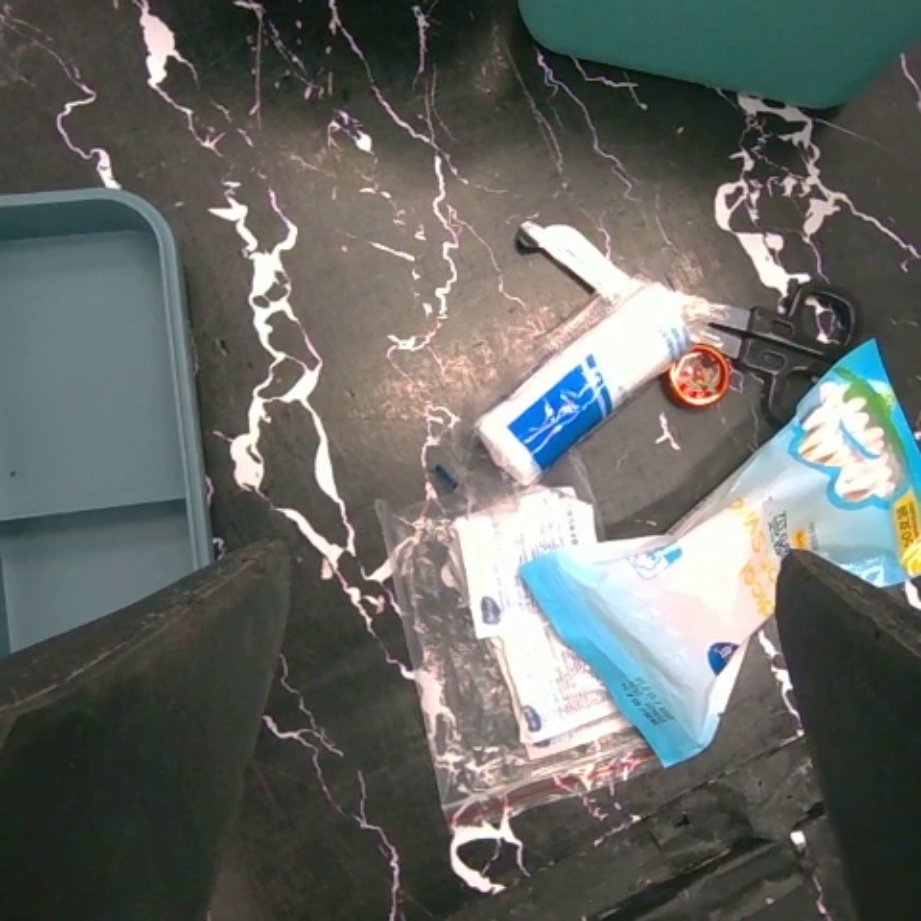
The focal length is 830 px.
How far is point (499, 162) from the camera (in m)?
0.327
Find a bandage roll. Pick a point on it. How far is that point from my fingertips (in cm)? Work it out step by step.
Where the fingertips would meet: pixel (528, 567), depth ≈ 14.9 cm
Bandage roll: pixel (588, 378), depth ≈ 29.3 cm
Ahead = object depth - fingertip depth = 29.3 - 14.9 = 14.4 cm
Right of the fingertips ≈ 1.9 cm
Down from the fingertips ≈ -4.9 cm
Straight-line distance = √(ahead² + right² + down²) = √(14.4² + 1.9² + (-4.9)²) = 15.3 cm
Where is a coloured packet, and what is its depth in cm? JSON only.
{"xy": [655, 603], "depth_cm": 28.3}
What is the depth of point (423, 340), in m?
0.319
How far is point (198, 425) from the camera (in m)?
0.289
